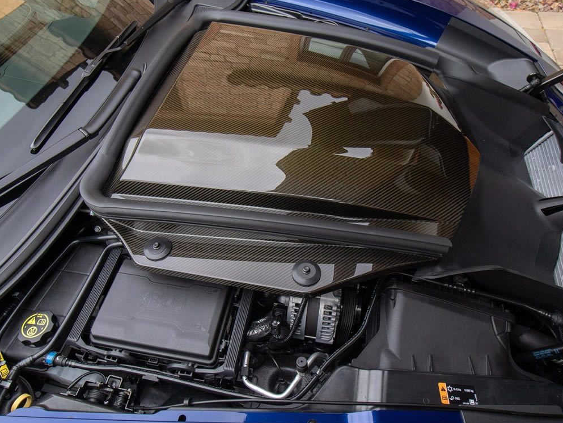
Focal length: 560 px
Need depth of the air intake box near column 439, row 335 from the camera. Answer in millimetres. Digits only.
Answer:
1018
